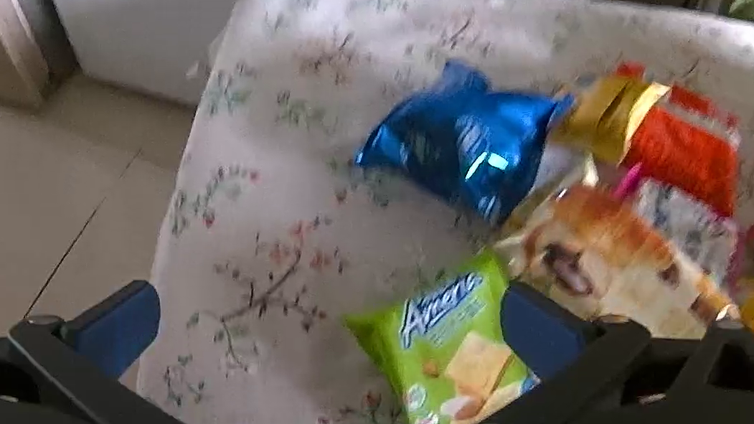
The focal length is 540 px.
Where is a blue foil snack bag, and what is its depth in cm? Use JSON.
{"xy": [468, 142], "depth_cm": 22.8}
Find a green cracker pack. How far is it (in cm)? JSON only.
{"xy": [440, 349], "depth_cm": 19.2}
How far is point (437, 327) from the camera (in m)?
0.195
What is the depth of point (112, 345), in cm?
10.4
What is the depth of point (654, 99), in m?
0.270
